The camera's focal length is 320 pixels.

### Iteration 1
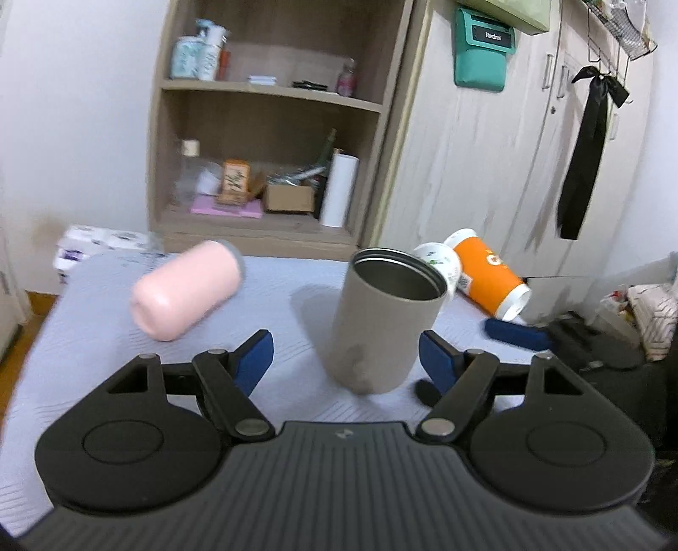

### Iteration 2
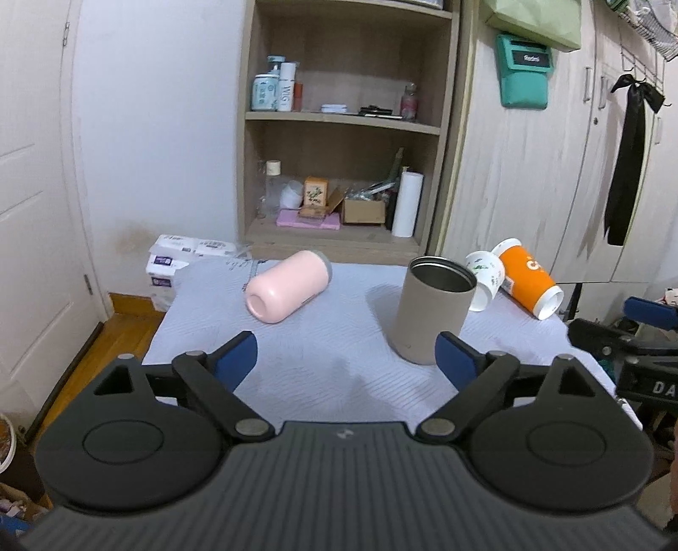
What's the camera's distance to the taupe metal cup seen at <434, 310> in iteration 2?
29.6cm
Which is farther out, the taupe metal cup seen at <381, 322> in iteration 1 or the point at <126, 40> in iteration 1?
the point at <126, 40> in iteration 1
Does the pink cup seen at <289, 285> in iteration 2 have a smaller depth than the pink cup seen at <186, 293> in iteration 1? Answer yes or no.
no
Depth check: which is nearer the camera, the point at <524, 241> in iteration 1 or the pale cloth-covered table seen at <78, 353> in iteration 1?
the pale cloth-covered table seen at <78, 353> in iteration 1
